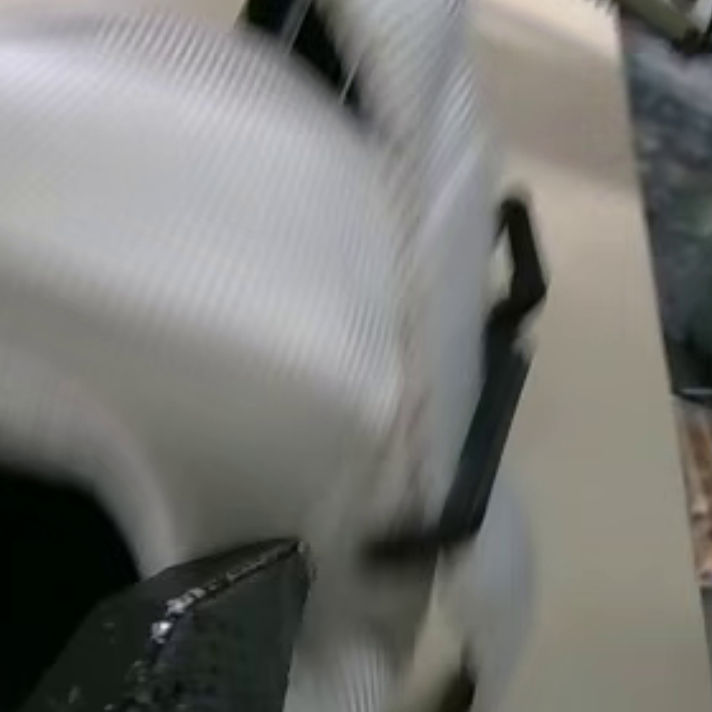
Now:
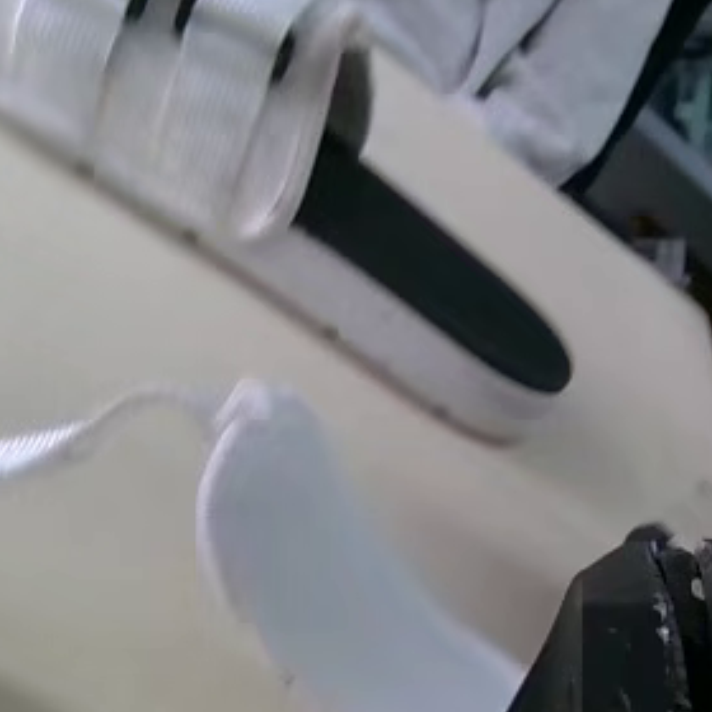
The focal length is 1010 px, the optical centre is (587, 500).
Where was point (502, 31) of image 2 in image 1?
out of view
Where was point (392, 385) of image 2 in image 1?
out of view
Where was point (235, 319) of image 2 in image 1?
out of view
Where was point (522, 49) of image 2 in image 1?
out of view
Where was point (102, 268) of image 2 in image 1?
out of view
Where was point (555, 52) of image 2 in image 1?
out of view
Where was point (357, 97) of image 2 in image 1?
out of view
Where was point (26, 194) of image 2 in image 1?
out of view
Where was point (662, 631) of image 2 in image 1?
on the gripper
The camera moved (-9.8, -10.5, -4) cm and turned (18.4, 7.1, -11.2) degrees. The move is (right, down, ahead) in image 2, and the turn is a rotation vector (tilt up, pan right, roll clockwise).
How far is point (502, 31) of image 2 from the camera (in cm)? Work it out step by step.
In image 1: out of view, so can't triangulate
Estimated depth ≈ 105.3 cm
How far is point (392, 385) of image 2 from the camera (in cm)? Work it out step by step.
In image 1: out of view, so can't triangulate
Estimated depth ≈ 34.2 cm
